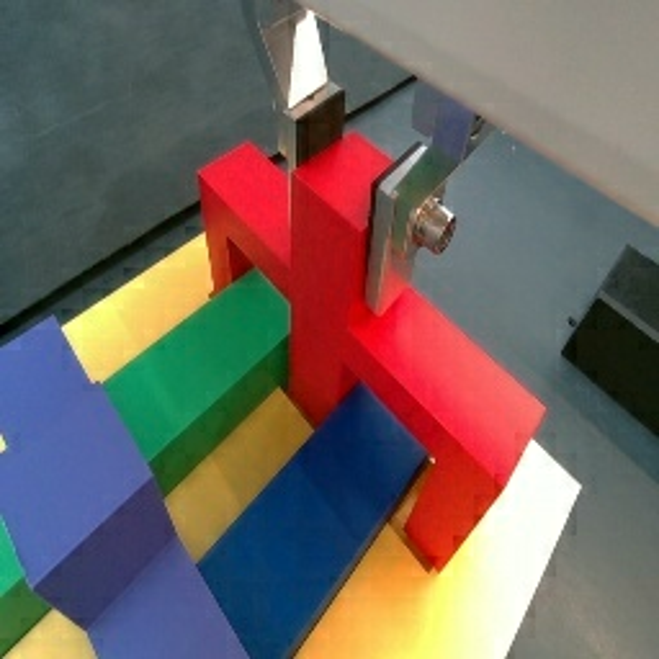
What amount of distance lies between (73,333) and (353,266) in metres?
0.167

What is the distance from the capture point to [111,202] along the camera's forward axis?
30.6 centimetres

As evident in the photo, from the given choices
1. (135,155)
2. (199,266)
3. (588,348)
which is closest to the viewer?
(199,266)

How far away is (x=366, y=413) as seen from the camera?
172mm

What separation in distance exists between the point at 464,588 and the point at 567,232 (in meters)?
0.315

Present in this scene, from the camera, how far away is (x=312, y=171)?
0.433ft

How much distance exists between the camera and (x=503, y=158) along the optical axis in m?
0.435

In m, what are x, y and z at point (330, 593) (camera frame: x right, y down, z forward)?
(0.003, 0.069, 0.141)

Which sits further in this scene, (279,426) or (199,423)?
(279,426)

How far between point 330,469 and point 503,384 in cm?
6.7

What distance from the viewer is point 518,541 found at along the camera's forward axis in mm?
178

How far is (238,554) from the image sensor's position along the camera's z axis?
14.2 cm

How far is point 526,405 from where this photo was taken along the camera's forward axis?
5.21 inches

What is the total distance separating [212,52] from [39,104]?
138 millimetres

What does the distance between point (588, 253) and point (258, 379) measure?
0.336 m

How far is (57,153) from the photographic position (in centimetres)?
28.5

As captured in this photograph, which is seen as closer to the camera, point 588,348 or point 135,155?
point 588,348

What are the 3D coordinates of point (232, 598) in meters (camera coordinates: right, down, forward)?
(-0.030, 0.067, 0.134)

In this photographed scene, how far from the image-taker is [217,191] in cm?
17.6

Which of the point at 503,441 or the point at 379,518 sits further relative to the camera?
the point at 379,518

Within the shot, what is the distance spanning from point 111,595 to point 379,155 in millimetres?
134

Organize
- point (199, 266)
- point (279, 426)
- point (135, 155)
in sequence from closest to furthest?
point (279, 426) → point (199, 266) → point (135, 155)

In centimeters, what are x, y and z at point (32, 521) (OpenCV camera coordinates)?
(-7.0, 3.4, 9.7)
